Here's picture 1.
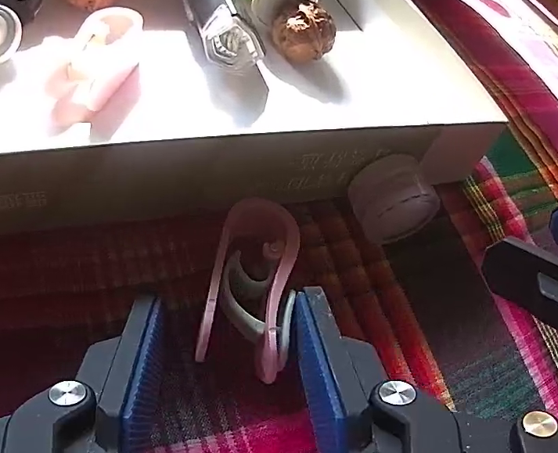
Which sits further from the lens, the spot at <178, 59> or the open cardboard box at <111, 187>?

the spot at <178, 59>

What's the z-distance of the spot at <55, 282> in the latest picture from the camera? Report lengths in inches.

5 inches

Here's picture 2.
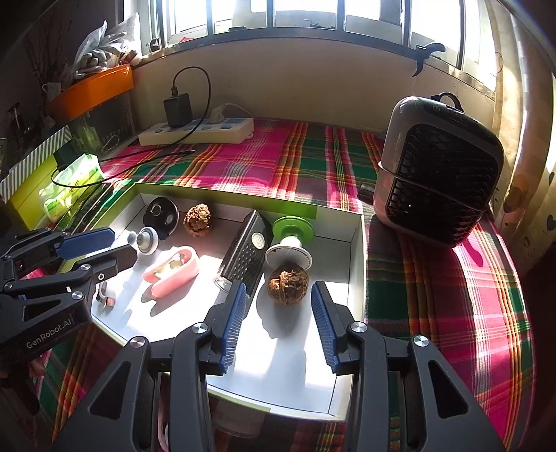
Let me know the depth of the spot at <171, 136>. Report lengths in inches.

14 inches

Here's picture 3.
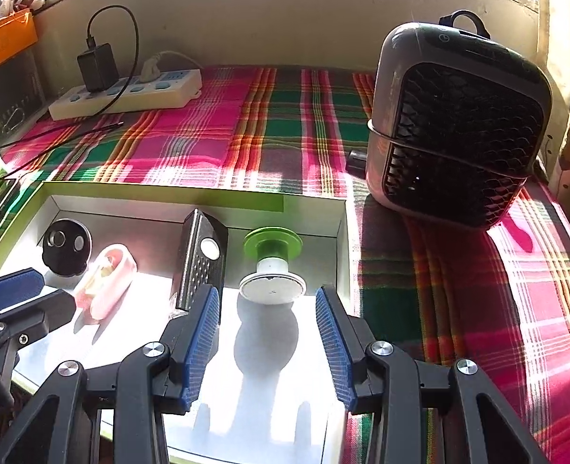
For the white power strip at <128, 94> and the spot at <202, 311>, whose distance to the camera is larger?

the white power strip at <128, 94>

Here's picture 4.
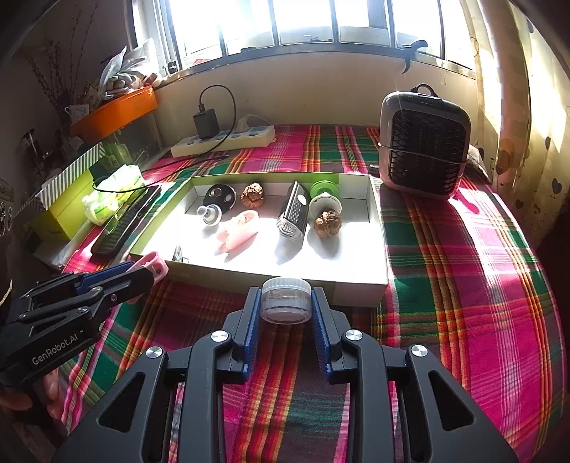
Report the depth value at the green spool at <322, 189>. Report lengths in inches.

9 inches

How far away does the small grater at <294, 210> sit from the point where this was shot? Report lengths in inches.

9 inches

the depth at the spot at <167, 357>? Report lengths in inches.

3 inches

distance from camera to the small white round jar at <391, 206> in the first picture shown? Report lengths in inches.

6 inches

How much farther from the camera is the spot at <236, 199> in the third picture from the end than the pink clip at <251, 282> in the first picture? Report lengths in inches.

2 inches

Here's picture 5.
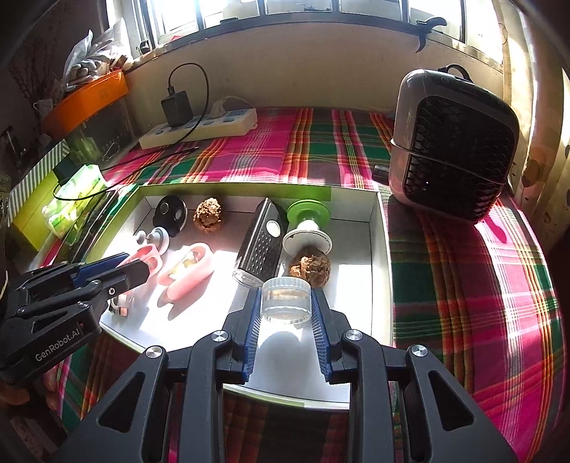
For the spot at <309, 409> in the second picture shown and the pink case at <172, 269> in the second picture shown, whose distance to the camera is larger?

the pink case at <172, 269> in the second picture shown

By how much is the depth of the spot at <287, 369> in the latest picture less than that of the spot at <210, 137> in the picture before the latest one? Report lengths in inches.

13 inches

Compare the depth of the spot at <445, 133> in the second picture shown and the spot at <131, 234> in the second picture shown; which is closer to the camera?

the spot at <445, 133> in the second picture shown

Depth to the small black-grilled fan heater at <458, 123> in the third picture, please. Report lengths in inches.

5 inches

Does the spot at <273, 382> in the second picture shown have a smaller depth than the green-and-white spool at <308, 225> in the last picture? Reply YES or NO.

YES

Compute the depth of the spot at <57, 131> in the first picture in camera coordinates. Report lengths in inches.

6 inches

